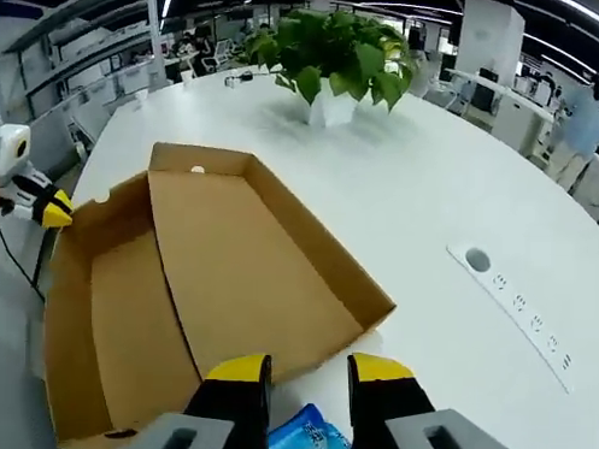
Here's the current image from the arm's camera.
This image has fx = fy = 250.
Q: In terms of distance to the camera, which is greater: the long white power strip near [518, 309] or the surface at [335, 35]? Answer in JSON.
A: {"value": "surface at [335, 35]"}
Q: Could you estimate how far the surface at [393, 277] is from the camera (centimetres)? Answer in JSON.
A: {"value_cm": 27.0}
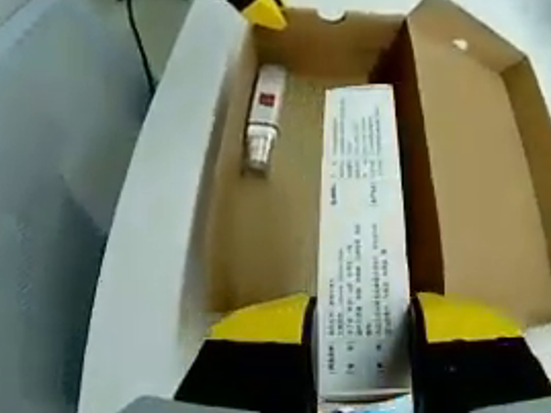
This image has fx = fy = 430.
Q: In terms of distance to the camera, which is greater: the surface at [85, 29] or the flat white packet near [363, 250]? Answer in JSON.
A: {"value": "surface at [85, 29]"}
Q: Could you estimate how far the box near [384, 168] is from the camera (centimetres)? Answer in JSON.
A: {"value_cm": 13.7}
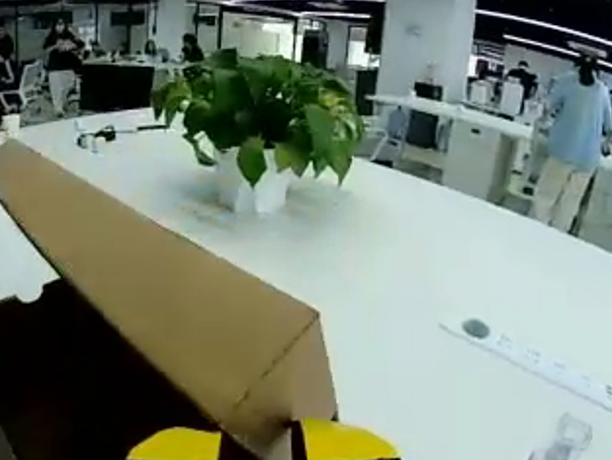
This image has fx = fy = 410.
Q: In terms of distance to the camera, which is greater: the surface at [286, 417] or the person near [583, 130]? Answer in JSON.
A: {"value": "person near [583, 130]"}
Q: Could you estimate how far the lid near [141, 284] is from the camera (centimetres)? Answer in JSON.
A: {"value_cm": 12.5}
